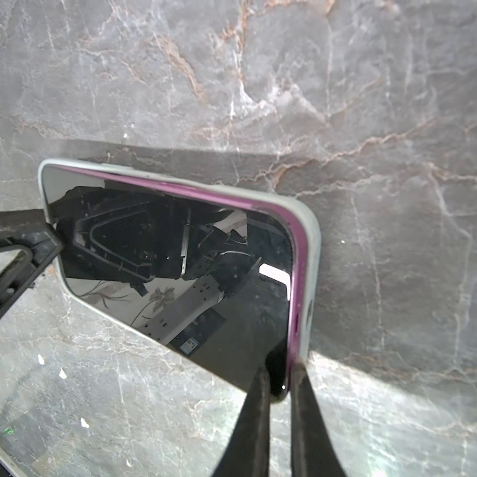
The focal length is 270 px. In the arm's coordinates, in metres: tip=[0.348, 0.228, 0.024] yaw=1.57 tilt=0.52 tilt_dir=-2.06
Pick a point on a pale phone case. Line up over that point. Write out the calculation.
Pale phone case: at (315, 264)
Where the gripper would land: (277, 379)
Gap right in the picture ≈ 0.009 m
Gap up in the picture ≈ 0.038 m
Picture right, in the arm's axes = (cos(yaw), sin(yaw)) = (cos(1.57), sin(1.57)) = (0.001, 1.000)
Picture up, in the arm's axes = (-sin(yaw), cos(yaw)) = (-1.000, 0.001)
Move = gap right · picture right + gap up · picture up = 0.009 · (0.001, 1.000) + 0.038 · (-1.000, 0.001) = (-0.038, 0.009) m
New position = tip + move = (0.348, 0.228) + (-0.038, 0.009) = (0.310, 0.237) m
Distance to move = √((-0.038)² + 0.009²) = 0.039 m
Lined up to begin with (within 0.02 m)? 0.039 ≥ 0.02, so no
